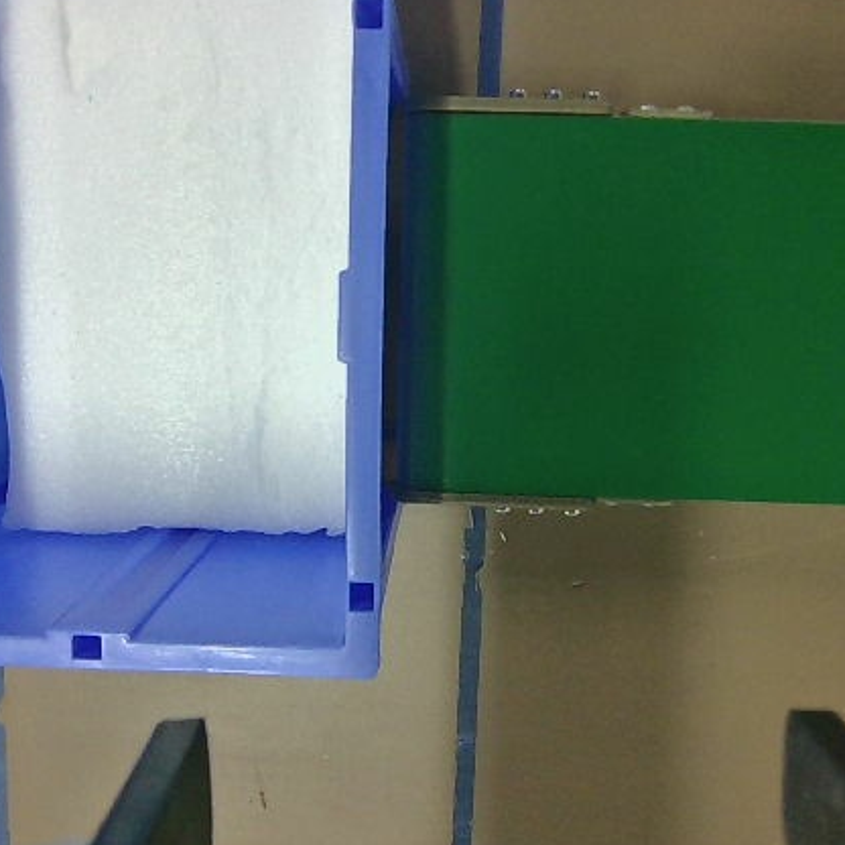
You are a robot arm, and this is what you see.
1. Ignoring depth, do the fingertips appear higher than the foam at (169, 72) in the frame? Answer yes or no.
No.
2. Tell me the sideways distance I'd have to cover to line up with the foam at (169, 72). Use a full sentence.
The lateral move that lines the hand up with the foam at (169, 72) is 4.6 inches to the left.
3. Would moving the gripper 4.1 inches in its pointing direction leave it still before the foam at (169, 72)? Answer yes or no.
Yes
